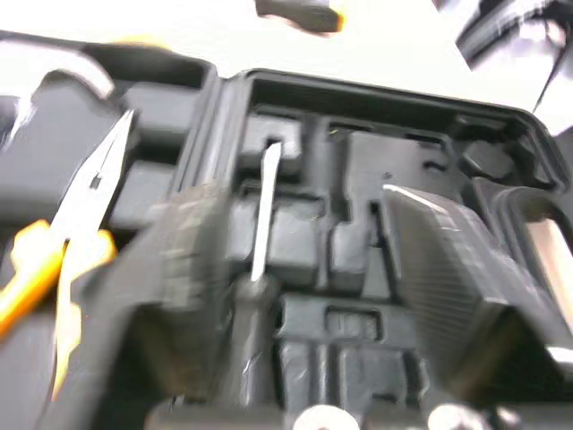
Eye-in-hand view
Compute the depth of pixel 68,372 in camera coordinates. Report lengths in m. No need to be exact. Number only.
0.06
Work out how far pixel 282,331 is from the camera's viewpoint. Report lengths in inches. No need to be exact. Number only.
5
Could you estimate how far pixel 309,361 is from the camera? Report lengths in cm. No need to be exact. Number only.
13
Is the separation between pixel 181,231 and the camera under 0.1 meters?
yes
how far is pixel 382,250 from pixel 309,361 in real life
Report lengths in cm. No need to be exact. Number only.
6
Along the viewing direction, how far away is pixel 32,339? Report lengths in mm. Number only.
126
